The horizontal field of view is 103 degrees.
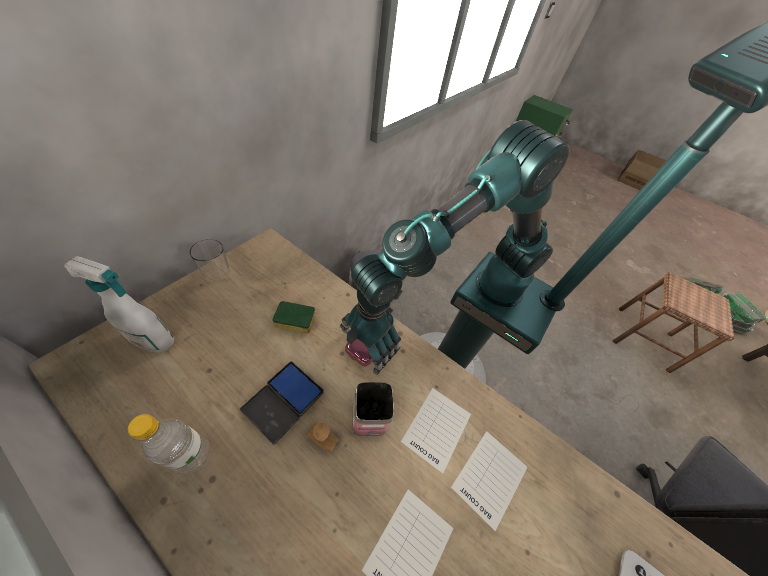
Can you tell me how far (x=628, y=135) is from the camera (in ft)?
11.71

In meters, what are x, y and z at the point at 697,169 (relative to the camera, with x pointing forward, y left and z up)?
(3.379, -3.430, 1.296)

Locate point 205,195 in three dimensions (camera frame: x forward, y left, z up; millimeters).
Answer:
(889, 514, 266)

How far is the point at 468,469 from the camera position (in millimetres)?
651

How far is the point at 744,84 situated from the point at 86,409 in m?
1.36

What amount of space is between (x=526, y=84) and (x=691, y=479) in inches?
114.94

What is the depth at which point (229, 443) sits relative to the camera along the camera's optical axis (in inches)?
24.61

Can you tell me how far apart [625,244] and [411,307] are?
2.17 metres

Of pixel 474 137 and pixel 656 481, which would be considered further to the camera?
pixel 474 137

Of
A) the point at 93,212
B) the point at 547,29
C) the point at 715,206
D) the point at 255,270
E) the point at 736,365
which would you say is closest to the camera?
the point at 93,212

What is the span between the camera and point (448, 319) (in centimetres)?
199.4

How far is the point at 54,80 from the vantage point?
0.54m

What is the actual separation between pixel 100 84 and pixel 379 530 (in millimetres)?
994

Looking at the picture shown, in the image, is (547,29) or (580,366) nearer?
(580,366)

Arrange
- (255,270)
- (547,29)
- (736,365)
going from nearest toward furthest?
1. (255,270)
2. (736,365)
3. (547,29)

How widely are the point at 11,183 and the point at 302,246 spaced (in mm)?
886

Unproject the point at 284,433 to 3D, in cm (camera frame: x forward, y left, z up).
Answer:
(64.2, 20.7, -30.2)

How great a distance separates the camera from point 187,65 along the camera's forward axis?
0.68m

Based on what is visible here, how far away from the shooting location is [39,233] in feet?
2.11

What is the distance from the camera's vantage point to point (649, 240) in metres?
2.84

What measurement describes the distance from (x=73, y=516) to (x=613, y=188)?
437.3cm

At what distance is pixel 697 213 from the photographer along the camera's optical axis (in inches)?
128.29

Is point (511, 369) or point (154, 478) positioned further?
point (511, 369)
